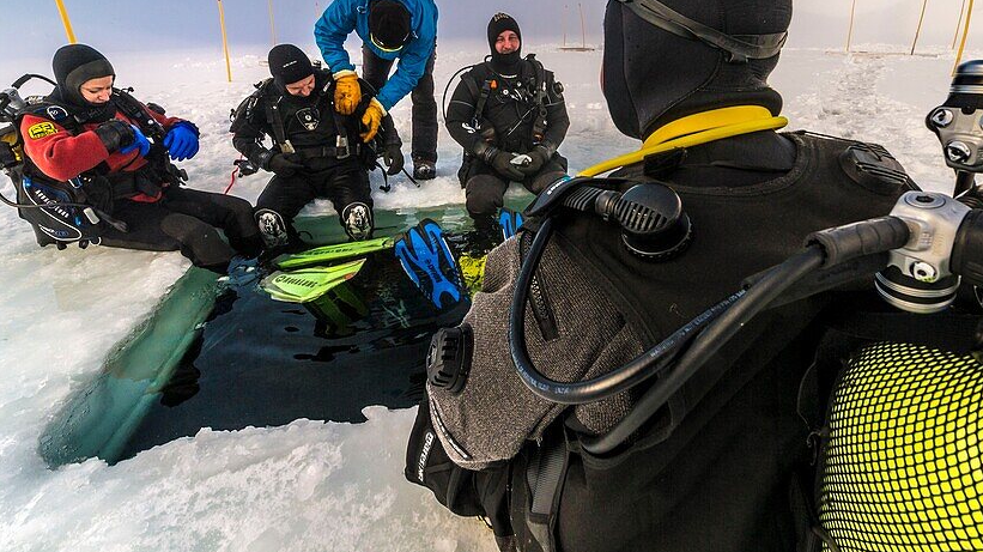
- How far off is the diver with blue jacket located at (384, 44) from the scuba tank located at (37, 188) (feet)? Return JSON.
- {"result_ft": 5.2}
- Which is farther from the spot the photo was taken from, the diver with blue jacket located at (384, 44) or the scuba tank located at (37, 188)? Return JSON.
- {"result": "diver with blue jacket"}
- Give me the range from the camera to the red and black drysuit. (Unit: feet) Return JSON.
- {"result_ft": 8.7}
